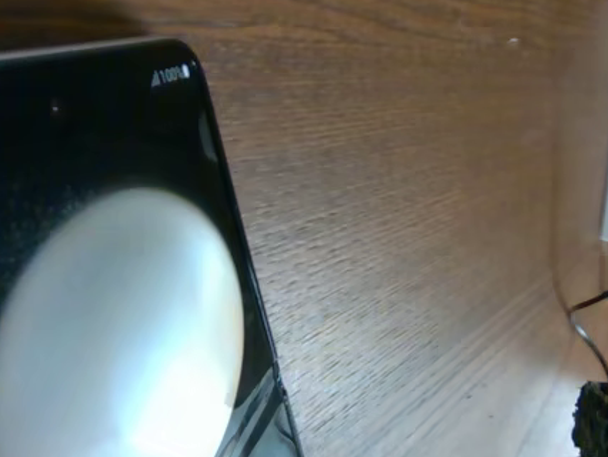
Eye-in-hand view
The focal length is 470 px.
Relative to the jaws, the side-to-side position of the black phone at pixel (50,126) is 4 cm left.
